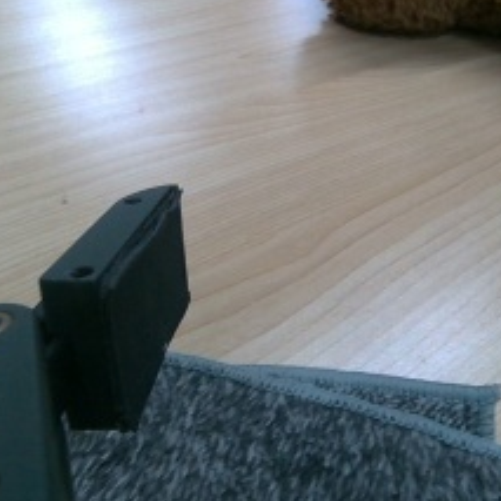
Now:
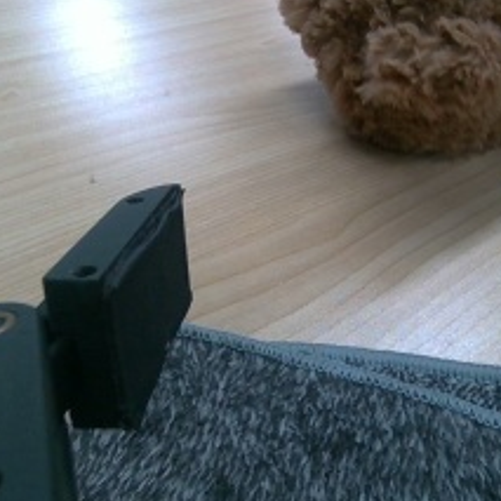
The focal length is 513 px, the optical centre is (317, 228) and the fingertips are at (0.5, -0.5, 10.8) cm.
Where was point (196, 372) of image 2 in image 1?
[165, 399]
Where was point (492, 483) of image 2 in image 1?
out of view
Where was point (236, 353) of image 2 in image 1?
[205, 378]
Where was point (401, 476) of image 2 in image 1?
[369, 500]
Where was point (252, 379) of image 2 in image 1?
[222, 404]
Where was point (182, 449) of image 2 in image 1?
[149, 479]
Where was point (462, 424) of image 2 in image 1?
[430, 445]
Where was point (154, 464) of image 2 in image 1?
[120, 495]
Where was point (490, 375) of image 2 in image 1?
[459, 394]
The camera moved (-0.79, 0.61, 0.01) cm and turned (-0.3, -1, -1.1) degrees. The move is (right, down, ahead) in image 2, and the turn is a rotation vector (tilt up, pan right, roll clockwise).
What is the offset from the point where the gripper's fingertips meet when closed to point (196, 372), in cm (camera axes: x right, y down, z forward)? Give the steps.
Same point in image 1: (165, 399)
Lens distortion: small
Corrected for the turn = (165, 399) rotated by (0.3, 1, 1.1) degrees = (172, 392)
Disparity in x = 172 − 196 = -24 px
Pixels from centre = 172 − 317 = -145 px
Depth = (focal length × move right − pixels from centre × move ahead) ÷ disparity = (513 × (-0.79) − (-145) × 0.01) ÷ (-24) = (-405.27 − (-1.45)) ÷ (-24) = -403.82 ÷ (-24) = 16.8 cm
Right of the camera = (x − centre x) × depth ÷ focal length = (196 − 317) × 16.8 ÷ 513 = -4.0 cm
Down from the camera = (y − centre y) × depth ÷ focal length = (372 − 228) × 16.8 ÷ 513 = 4.7 cm
From the fingertips = (right, down, depth) − fingertips = (-4.0, 4.7, 16.8) − (0.5, -0.5, 10.8) = (-4.5, 5.2, 6.0) cm
Between the fingers? no
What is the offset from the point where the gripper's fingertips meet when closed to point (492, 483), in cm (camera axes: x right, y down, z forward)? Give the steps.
Same point in image 1: out of view, so can't triangulate
Estimated depth ≈ 13.9 cm
Right of the camera = (x − centre x) × depth ÷ focal length = (492 − 317) × 13.9 ÷ 513 = 4.7 cm
Down from the camera = (y − centre y) × depth ÷ focal length = (483 − 228) × 13.9 ÷ 513 = 6.9 cm
From the fingertips = (right, down, depth) − fingertips = (4.7, 6.9, 13.9) − (0.5, -0.5, 10.8) = (4.2, 7.4, 3.1) cm
Between the fingers? no
